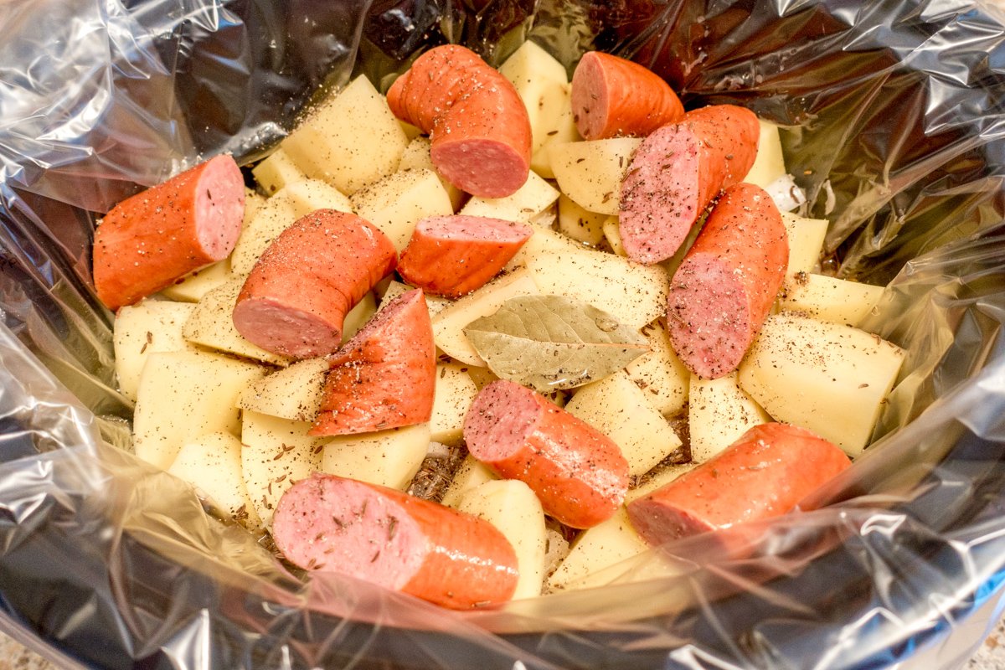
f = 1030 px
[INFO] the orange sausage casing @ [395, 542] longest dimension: 67 mm
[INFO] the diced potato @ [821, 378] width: 33 mm
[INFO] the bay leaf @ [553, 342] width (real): 30 mm
